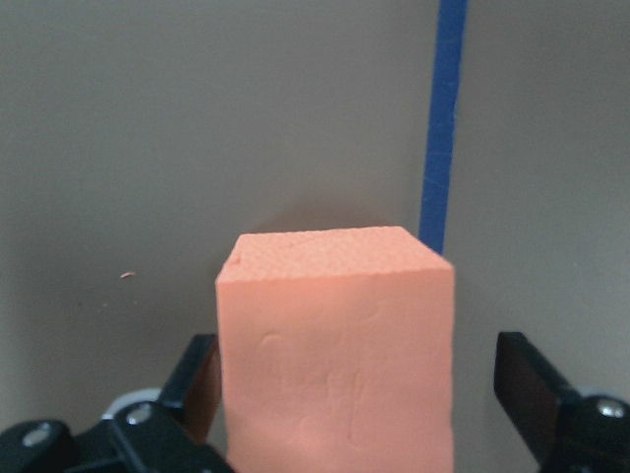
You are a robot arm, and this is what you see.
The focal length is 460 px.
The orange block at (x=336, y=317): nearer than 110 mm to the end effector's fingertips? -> Yes.
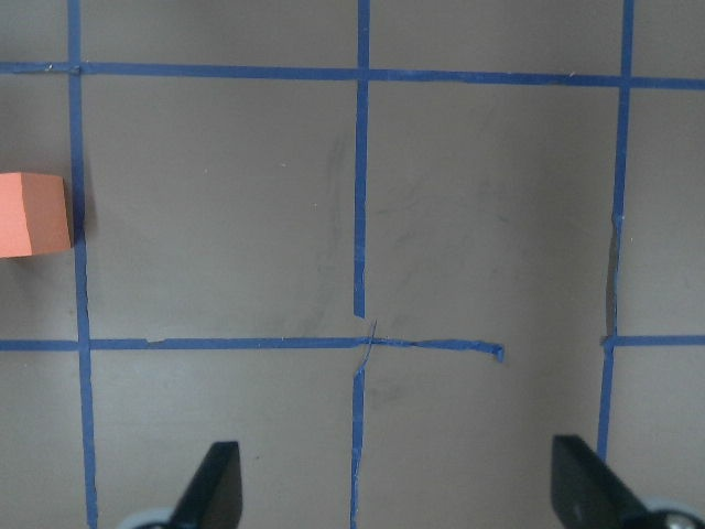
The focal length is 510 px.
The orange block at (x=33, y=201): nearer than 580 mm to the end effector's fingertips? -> Yes.
